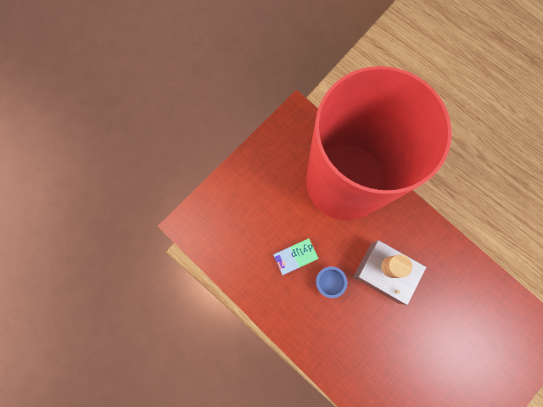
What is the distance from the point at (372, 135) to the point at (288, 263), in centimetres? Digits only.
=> 21.2
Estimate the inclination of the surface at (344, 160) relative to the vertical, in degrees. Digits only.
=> 90
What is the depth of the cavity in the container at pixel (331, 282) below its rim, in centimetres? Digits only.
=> 1.8
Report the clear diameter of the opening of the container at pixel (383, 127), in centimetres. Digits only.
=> 12.5
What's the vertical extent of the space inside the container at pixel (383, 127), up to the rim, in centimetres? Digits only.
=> 20.1
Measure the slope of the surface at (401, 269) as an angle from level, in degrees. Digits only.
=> 0
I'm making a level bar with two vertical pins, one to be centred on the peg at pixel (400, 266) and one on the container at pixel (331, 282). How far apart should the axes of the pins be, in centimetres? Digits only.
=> 8.1
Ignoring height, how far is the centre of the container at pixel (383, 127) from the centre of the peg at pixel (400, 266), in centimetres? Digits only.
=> 13.8
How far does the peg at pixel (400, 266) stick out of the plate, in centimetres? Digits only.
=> 3.8
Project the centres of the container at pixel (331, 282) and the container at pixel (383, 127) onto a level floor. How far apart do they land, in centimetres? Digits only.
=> 15.0
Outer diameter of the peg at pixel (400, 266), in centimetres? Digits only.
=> 2.9
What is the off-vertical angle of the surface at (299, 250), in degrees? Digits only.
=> 90
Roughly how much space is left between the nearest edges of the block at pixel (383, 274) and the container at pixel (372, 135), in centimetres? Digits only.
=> 3.8
